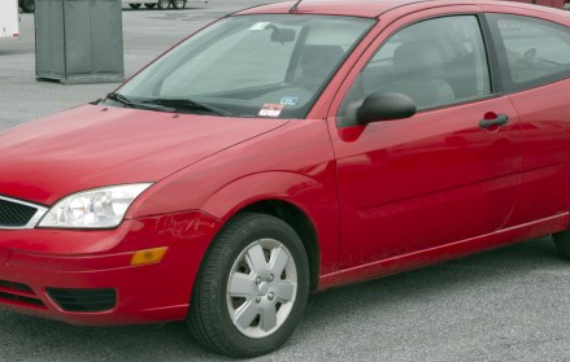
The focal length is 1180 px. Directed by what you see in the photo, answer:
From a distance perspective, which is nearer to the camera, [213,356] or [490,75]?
[213,356]

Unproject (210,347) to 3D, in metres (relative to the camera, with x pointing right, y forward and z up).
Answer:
(-0.31, 5.02, -0.71)

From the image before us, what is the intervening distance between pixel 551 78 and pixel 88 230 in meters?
3.03

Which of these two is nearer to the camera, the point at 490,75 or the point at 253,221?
the point at 253,221

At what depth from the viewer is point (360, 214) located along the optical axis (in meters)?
5.49

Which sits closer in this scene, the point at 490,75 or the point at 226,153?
the point at 226,153

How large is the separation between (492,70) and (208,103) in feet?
5.20

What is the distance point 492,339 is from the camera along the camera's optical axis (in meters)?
5.42

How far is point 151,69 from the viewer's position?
20.9 feet

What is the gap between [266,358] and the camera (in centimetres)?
514

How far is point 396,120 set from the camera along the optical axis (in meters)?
5.61

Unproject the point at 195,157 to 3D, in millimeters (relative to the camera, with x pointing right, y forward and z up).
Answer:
(-375, 4950, 98)

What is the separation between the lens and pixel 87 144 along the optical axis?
5.22 m

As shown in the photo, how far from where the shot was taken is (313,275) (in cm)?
543

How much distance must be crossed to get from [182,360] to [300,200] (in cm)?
86

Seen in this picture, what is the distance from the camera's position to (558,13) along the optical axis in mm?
6981

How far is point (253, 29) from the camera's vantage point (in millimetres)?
6265

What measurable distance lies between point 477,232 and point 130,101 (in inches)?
75.0

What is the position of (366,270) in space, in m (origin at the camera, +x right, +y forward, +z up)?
(0.39, 5.63, -0.43)

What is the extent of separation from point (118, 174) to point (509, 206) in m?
2.34

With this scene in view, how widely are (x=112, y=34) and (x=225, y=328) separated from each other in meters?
15.9
